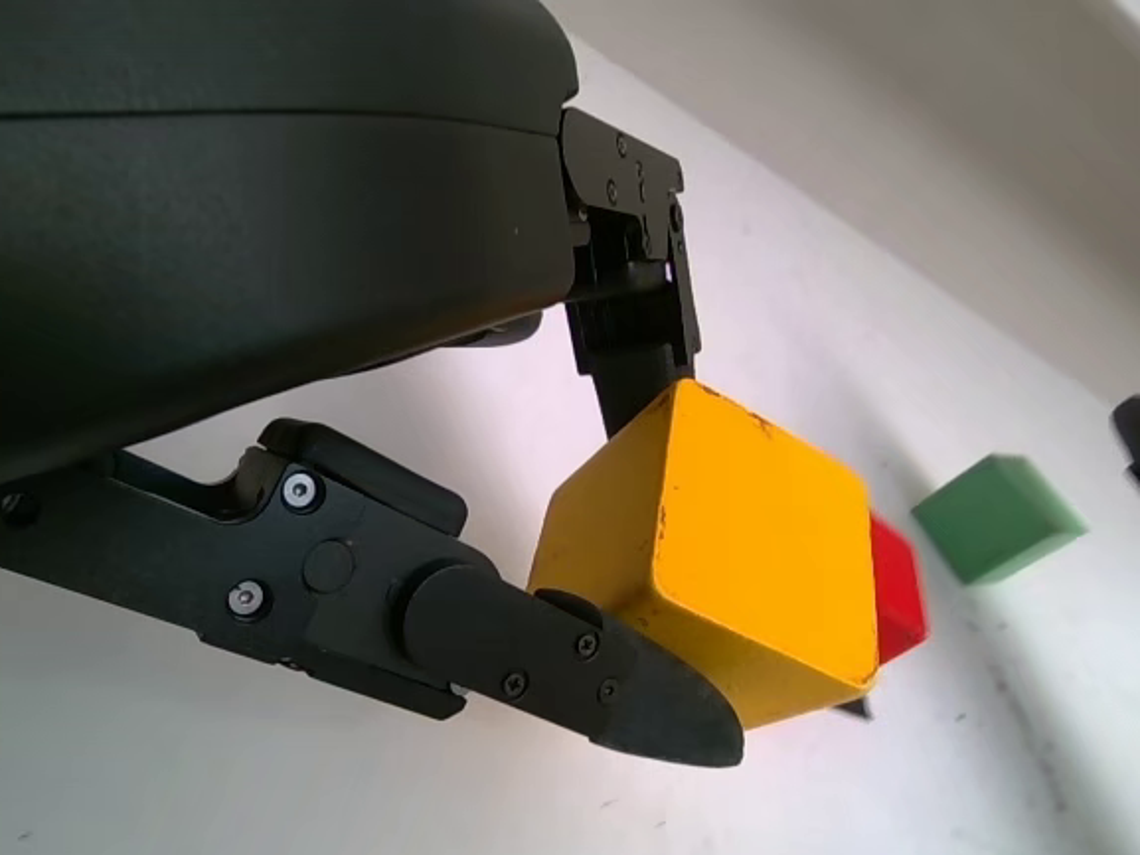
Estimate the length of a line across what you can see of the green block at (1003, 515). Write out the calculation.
True span ≈ 5.6 cm
Opposite edges: (945, 557), (1047, 485)
Span in pixels = √((1047 − 945)² + (557 − 485)²) = 125 px
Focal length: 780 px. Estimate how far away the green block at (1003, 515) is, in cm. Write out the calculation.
Depth = focal length × true span ÷ span in pixels = 780 × 5.6 ÷ 125 = 34.9 cm
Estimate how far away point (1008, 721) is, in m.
0.313
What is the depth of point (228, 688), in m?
0.150
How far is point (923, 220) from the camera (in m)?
0.644
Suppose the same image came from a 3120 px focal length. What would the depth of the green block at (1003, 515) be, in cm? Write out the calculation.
Depth = focal length × true span ÷ span in pixels = 3120 × 5.6 ÷ 125 = 139.8 cm
